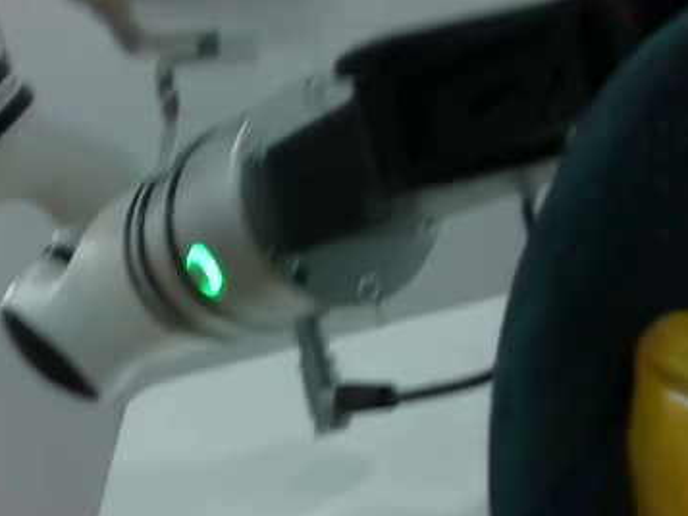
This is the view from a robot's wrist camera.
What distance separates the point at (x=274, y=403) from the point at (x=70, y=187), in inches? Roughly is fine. 9 inches
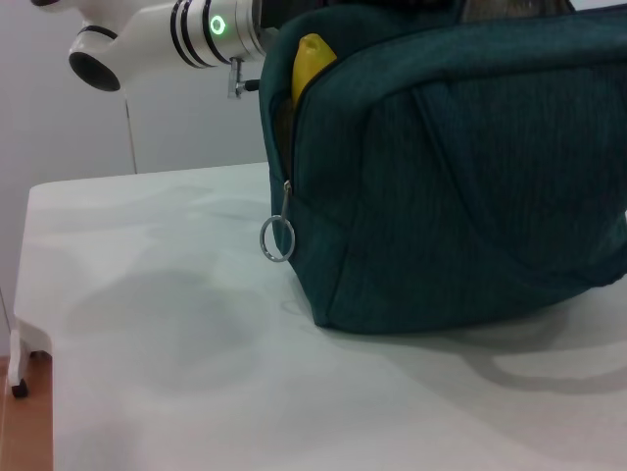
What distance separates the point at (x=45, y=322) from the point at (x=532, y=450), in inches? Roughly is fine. 12 inches
